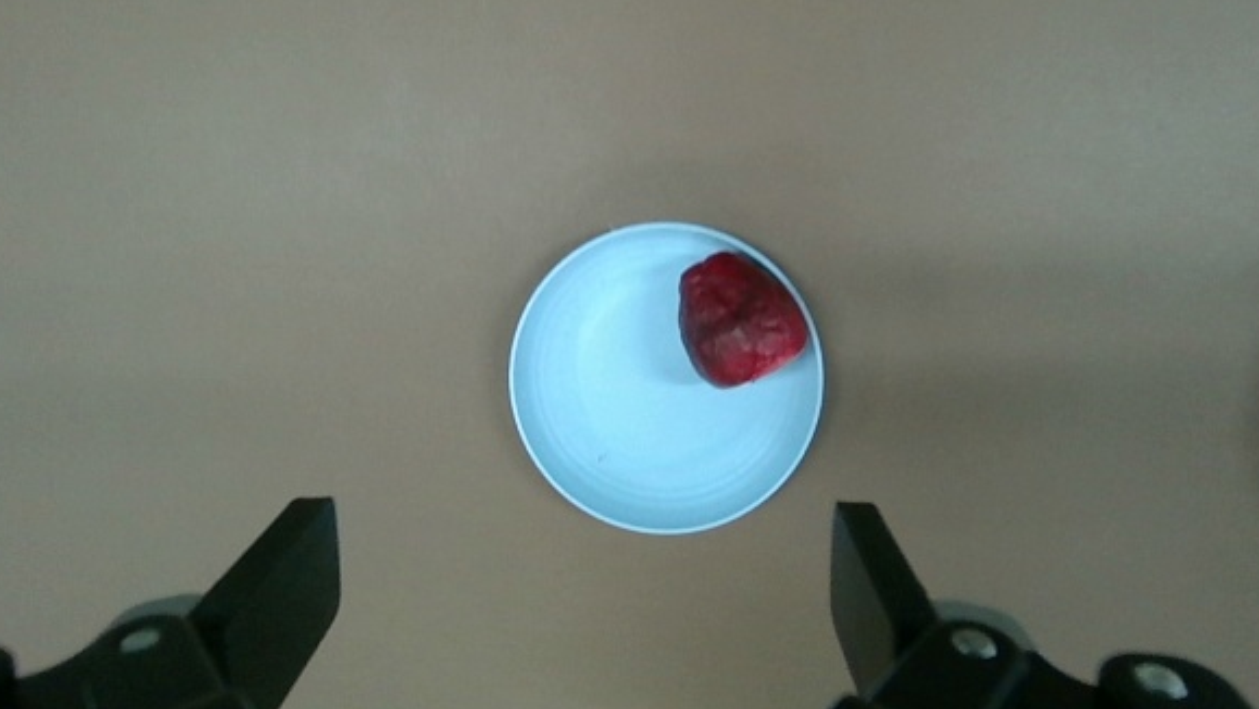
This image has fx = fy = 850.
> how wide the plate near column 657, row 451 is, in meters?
about 0.203 m
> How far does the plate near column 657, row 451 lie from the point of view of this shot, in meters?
about 0.560 m
